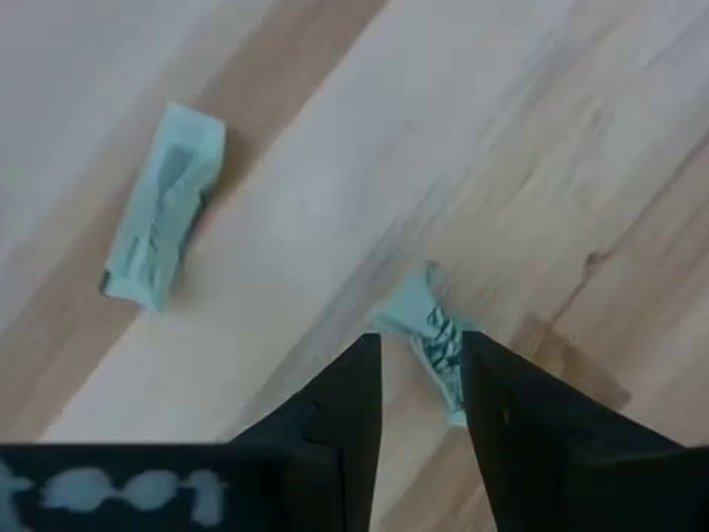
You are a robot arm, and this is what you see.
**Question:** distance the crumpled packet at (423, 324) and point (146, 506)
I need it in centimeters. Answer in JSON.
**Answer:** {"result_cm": 11.0}

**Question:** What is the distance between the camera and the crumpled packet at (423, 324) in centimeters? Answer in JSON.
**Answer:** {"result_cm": 14.0}

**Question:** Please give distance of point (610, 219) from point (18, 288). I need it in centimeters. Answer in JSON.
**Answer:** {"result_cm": 18.2}

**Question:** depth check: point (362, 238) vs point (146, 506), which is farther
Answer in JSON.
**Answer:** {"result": "point (362, 238)"}

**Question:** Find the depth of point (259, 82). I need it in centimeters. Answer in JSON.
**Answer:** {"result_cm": 14.6}

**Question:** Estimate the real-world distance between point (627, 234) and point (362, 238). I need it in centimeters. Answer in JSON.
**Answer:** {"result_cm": 7.8}

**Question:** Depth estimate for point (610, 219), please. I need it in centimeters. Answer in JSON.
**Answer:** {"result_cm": 13.6}

